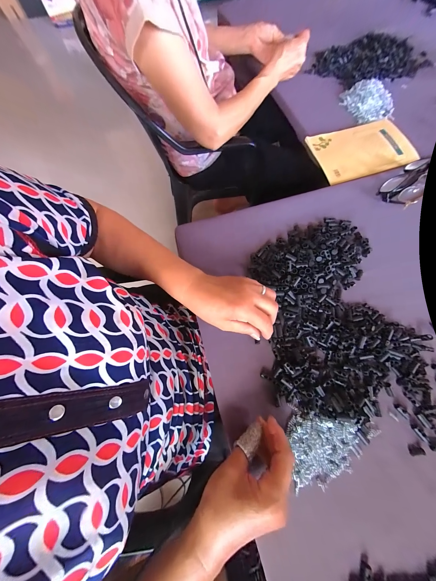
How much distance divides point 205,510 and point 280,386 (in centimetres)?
15.6

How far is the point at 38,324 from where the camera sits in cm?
16.7

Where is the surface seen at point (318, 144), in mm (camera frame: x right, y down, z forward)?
(233, -337, 468)

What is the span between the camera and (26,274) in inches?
6.46

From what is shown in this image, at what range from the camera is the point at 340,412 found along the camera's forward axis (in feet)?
0.896

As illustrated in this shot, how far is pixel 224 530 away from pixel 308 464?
13.0cm

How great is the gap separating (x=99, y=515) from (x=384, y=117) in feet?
2.826

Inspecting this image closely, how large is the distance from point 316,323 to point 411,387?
0.152 meters

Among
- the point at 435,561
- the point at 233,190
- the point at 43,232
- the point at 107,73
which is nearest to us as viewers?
the point at 43,232

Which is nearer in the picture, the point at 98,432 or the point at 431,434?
the point at 98,432

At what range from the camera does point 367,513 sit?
26.6cm

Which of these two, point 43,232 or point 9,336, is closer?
point 9,336

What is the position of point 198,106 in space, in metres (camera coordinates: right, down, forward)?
(-0.039, -0.378, 0.418)

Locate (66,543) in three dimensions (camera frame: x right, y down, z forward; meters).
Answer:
(-0.104, 0.174, 0.140)

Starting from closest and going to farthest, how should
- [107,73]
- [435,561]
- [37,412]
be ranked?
[37,412], [435,561], [107,73]

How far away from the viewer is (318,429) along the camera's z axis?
0.887 feet

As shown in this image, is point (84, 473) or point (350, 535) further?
point (350, 535)

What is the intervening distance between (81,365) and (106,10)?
0.553 m

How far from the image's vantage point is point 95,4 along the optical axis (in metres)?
0.342

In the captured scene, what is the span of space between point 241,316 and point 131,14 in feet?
1.589

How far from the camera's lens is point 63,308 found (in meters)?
0.180

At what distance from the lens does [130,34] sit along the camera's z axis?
0.329 metres

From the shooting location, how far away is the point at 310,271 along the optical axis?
1.089 ft
